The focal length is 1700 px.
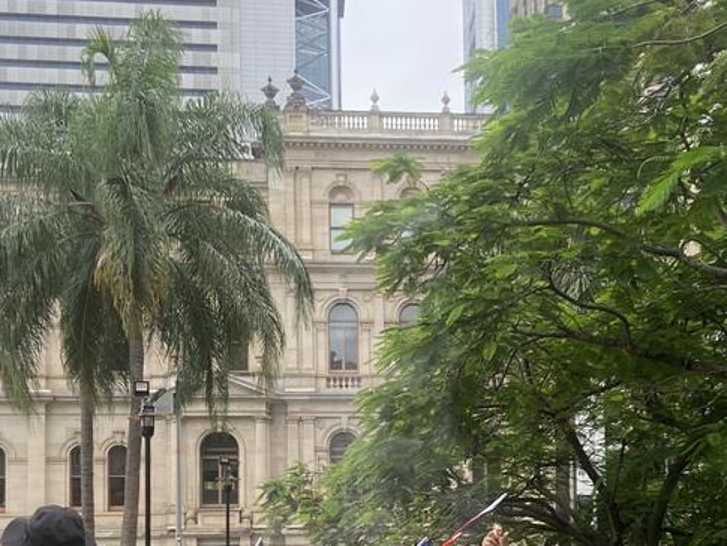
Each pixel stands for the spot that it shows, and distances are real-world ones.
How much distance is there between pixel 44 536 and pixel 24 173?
2227 cm

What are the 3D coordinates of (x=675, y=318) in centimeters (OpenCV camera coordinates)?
(357, 52, 1935)

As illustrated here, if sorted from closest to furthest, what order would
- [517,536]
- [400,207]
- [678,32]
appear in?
[678,32]
[400,207]
[517,536]

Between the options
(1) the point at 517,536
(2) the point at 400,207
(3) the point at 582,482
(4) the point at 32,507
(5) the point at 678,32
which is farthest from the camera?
(4) the point at 32,507

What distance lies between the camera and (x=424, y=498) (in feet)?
78.7

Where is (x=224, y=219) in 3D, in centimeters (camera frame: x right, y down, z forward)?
(-229, -87, 2843)

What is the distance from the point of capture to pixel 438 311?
18.3 metres

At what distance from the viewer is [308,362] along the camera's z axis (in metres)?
56.4

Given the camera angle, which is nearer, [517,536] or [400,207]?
[400,207]

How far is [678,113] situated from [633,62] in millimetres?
1837

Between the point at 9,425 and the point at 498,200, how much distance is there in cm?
4083

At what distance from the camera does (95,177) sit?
27.9 metres

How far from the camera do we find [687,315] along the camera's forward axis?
63.6ft

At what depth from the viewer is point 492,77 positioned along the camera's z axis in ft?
45.9

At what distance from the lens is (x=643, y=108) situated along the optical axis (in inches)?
580

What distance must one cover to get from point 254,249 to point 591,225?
1320cm

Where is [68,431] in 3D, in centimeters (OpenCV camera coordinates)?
(-944, 509, 5543)

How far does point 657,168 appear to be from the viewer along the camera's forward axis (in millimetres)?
14550

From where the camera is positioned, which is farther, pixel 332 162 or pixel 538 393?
pixel 332 162

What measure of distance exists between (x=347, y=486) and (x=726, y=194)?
15.2m

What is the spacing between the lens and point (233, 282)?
92.6 ft

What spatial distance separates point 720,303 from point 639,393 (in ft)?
4.68

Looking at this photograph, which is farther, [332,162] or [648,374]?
[332,162]
